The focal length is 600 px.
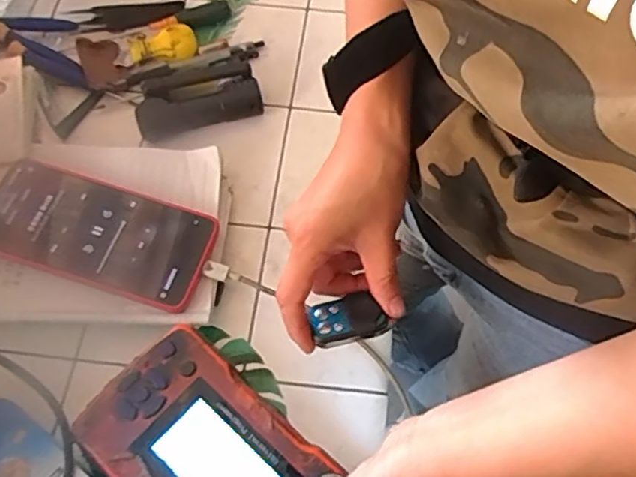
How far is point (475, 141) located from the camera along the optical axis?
315 mm

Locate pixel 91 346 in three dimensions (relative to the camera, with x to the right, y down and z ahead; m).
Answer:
(-0.160, 0.077, 0.429)

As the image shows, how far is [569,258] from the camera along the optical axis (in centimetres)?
29.4

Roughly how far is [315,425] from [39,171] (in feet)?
0.907

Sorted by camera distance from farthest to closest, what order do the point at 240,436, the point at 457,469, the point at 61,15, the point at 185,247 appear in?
the point at 61,15
the point at 185,247
the point at 240,436
the point at 457,469

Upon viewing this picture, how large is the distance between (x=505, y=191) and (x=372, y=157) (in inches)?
2.93

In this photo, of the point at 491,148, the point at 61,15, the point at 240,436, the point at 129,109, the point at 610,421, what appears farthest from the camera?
the point at 61,15

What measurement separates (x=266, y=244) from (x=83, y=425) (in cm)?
17.8

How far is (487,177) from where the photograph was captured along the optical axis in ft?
1.047

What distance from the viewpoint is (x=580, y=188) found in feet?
0.961

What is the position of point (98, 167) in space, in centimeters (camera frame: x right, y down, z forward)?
(-16.9, -5.5, 46.7)

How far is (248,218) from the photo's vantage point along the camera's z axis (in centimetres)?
47.6

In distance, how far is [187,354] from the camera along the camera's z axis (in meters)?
0.395

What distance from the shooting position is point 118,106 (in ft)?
1.710

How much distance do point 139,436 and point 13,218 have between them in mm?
183

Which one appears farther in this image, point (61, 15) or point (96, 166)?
point (61, 15)

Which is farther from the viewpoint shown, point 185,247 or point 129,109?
point 129,109

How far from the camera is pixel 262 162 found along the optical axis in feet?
1.643

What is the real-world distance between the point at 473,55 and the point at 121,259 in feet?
0.956

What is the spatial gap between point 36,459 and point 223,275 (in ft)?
0.536

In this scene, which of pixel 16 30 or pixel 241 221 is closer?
pixel 241 221

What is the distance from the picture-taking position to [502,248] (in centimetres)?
31.8

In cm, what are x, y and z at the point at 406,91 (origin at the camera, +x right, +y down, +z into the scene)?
(4.9, -8.2, 33.3)
